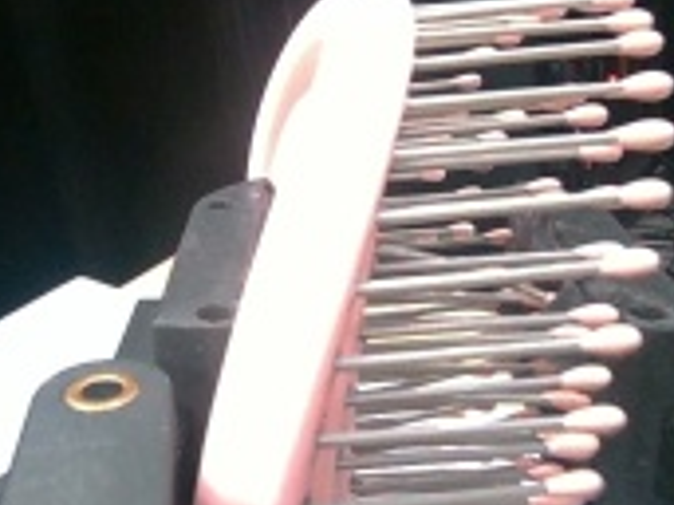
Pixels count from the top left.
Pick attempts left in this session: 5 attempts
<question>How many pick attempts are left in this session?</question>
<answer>5 attempts</answer>
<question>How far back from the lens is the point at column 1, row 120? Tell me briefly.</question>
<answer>Approximately 1227 millimeters.</answer>
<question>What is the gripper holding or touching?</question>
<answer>The gripper is against a pale pink hairbrush and seems to be holding it.</answer>
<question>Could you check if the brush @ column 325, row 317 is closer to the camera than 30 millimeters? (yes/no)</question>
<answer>no</answer>
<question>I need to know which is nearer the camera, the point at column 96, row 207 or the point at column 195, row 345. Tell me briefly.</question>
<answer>That would be the point at column 195, row 345.</answer>
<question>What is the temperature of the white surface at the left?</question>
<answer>I can't tell its temperature from a photo.</answer>
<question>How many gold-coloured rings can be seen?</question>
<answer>There is one gold-coloured ring.</answer>
